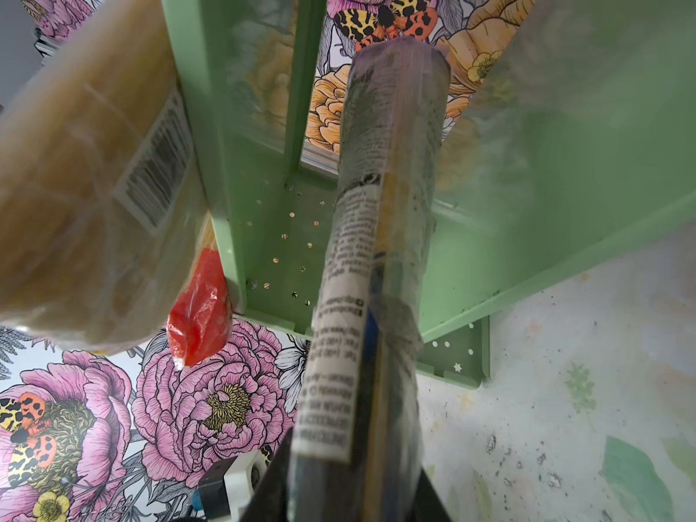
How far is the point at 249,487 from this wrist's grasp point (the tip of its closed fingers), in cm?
19.3

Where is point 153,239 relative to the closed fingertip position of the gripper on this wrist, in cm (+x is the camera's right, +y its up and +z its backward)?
(-6.2, 6.2, -0.4)

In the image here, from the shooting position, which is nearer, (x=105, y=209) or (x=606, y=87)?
(x=105, y=209)

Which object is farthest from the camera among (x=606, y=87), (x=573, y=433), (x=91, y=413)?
(x=91, y=413)

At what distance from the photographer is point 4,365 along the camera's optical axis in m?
0.551

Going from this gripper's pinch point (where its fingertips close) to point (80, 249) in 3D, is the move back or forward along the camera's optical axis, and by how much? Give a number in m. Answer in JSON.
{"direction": "back", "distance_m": 0.018}

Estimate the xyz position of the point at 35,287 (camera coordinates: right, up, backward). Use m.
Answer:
(-0.073, -0.006, -0.067)

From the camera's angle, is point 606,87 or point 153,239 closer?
point 153,239

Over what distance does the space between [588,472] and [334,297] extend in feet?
0.789

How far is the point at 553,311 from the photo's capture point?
26.5 centimetres

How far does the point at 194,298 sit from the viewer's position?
203 millimetres

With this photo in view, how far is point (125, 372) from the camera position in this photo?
59.2 cm

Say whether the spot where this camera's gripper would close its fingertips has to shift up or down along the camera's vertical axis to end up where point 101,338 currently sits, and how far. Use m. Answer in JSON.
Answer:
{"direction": "up", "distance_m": 0.032}

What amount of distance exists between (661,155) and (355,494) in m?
0.132

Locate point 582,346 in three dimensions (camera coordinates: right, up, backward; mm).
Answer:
(184, -63, -229)

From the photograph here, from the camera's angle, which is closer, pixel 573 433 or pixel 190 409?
pixel 573 433

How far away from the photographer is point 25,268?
0.213 feet

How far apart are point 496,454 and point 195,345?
28.4 cm

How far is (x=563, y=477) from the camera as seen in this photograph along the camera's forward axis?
8.25 inches

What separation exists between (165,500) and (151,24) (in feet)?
2.509

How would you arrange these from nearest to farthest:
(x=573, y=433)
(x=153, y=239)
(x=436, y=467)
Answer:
(x=153, y=239)
(x=573, y=433)
(x=436, y=467)

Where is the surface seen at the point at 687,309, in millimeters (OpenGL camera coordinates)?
(204, -27, -178)

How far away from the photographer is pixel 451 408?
0.359 m

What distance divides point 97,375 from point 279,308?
1.829 ft

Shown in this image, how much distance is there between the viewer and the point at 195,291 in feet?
0.668

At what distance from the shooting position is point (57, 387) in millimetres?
562

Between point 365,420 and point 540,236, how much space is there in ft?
0.383
